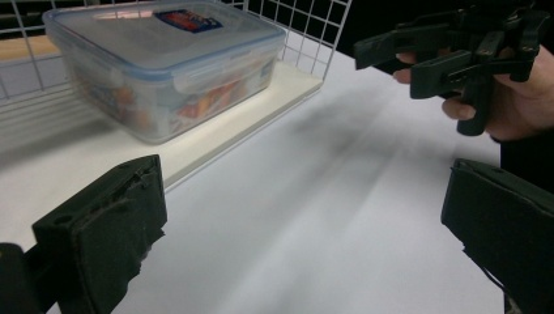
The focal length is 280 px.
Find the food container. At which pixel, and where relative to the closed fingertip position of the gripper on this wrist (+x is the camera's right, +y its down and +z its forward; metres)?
(162, 62), offset (-0.092, -0.076, 0.089)

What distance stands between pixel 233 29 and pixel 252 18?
0.155 ft

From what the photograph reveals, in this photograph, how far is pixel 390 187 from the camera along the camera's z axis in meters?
0.281

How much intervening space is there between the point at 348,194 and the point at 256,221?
9.4 cm

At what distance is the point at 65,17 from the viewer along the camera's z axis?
0.719 ft

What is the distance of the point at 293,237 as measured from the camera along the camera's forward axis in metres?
0.212

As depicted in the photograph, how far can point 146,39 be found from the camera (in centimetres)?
22.1

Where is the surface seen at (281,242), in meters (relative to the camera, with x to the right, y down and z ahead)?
(0.003, 0.062, 0.207)

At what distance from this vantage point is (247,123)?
11.34 inches

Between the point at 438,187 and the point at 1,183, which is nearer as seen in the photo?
the point at 1,183

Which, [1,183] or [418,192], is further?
[418,192]

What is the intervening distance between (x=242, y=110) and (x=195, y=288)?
186 millimetres

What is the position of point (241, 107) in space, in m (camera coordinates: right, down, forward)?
(-0.039, -0.053, 0.307)

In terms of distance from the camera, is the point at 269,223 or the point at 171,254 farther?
the point at 269,223

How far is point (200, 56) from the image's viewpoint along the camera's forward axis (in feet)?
0.724

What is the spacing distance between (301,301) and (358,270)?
0.169ft

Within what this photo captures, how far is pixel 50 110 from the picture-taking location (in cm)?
23.8

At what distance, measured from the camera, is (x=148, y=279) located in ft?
0.548
